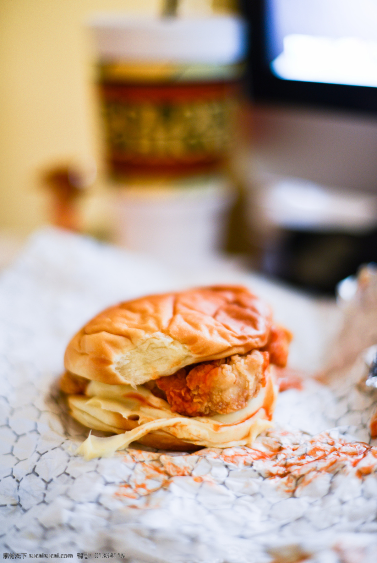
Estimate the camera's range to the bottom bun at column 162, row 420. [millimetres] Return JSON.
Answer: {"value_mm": 305}
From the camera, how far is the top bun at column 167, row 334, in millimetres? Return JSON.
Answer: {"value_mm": 309}
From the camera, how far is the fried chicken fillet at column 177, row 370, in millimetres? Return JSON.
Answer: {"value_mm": 313}
